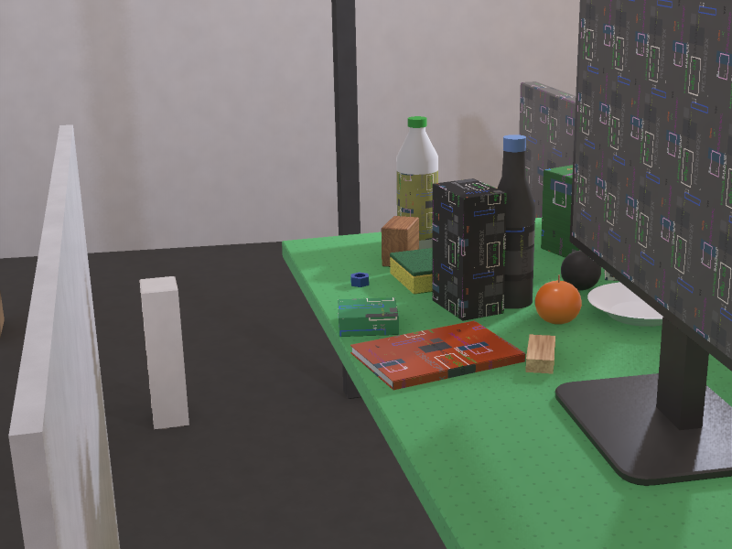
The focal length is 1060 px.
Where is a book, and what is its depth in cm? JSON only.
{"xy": [435, 354], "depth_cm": 127.1}
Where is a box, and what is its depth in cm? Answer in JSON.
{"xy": [368, 317], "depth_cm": 135.3}
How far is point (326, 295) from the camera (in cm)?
151.1
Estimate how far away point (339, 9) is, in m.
2.96
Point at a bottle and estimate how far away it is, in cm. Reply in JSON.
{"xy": [518, 225], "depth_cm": 140.4}
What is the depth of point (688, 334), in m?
1.02
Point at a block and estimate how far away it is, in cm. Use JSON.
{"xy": [541, 354], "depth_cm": 125.0}
